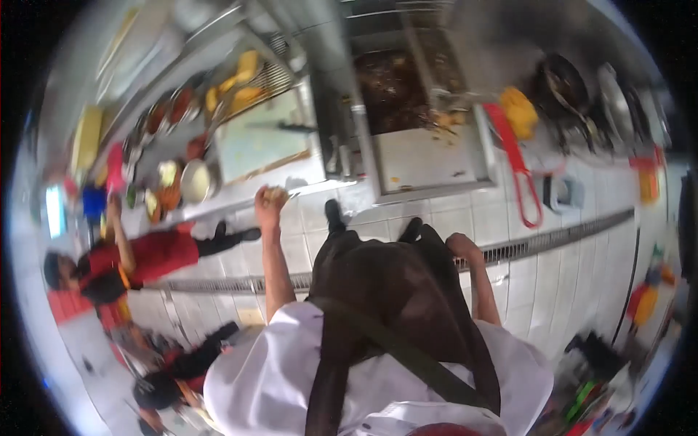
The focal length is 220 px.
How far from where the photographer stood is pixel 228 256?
1702 millimetres

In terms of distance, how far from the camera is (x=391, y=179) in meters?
0.71

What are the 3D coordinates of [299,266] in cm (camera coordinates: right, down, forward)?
(-41.5, 30.5, 166.0)

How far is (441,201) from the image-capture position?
1.42m

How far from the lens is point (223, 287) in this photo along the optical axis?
190.2 cm

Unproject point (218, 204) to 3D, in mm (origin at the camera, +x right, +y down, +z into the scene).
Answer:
(-535, -89, 767)

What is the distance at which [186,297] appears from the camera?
6.533 ft

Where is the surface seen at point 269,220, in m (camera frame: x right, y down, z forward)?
(-0.205, -0.014, 0.517)

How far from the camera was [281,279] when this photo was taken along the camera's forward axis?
0.48m

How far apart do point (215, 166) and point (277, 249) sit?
0.49m

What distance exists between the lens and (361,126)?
61.5cm

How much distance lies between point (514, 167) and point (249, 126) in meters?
0.77

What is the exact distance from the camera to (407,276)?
1.111ft

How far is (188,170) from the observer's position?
0.70m

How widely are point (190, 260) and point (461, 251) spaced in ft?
5.15

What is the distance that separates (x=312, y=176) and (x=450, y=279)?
1.631 feet
